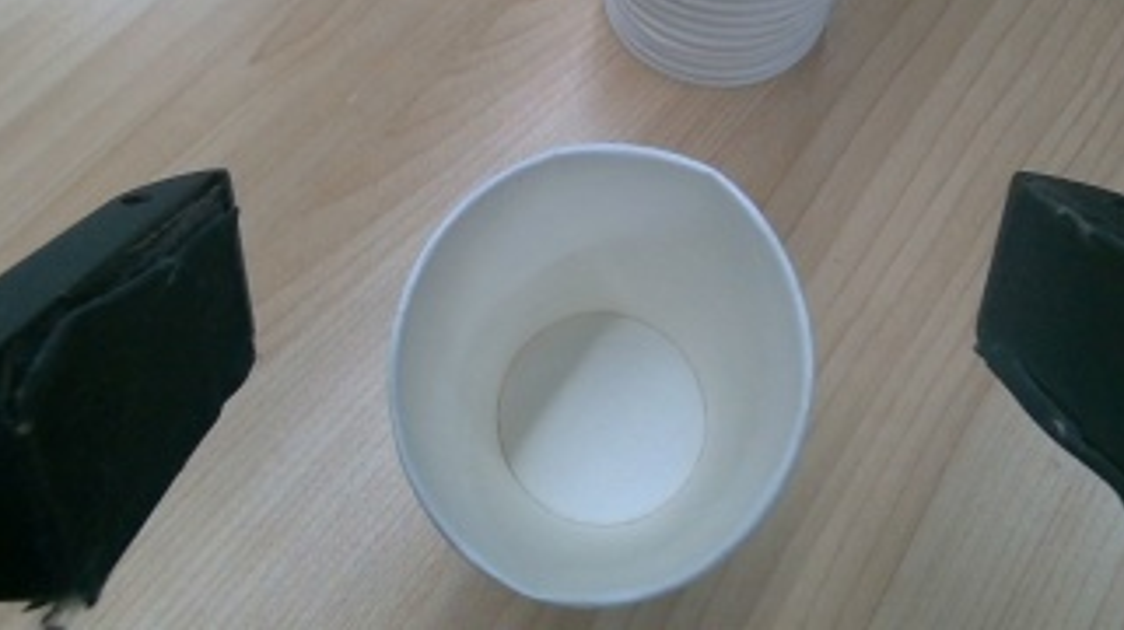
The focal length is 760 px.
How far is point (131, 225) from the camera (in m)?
0.07
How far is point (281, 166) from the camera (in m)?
0.23
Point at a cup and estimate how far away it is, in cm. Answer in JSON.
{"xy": [600, 383], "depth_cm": 20.1}
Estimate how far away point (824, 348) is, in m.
0.20
